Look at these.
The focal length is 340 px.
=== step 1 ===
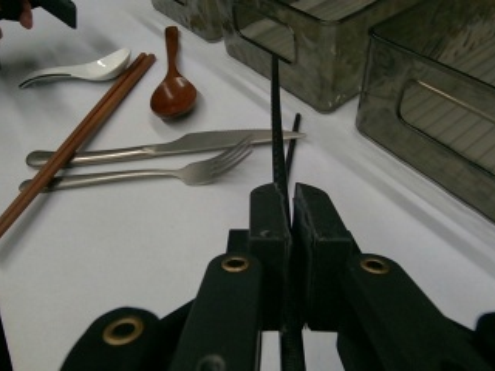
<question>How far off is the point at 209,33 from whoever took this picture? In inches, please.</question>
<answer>14.4 inches</answer>
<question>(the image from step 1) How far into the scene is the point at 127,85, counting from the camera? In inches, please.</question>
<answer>12.9 inches</answer>
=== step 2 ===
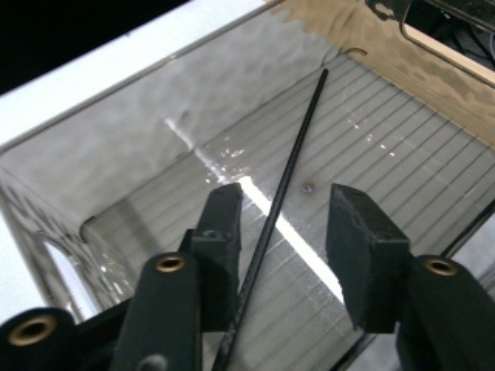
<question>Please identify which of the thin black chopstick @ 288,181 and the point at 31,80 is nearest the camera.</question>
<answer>the thin black chopstick @ 288,181</answer>
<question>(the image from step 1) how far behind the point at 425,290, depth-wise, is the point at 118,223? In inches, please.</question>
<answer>2.2 inches</answer>
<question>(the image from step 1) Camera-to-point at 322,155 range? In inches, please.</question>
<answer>9.7 inches</answer>
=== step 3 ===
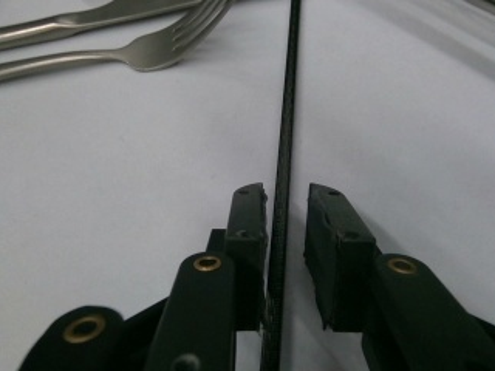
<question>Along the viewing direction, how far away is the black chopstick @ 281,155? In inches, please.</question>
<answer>5.0 inches</answer>
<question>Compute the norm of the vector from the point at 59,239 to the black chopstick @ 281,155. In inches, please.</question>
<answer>3.5 inches</answer>
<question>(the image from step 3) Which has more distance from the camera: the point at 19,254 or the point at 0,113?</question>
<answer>the point at 0,113</answer>
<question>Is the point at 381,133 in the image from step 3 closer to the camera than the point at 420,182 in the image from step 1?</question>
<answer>yes</answer>
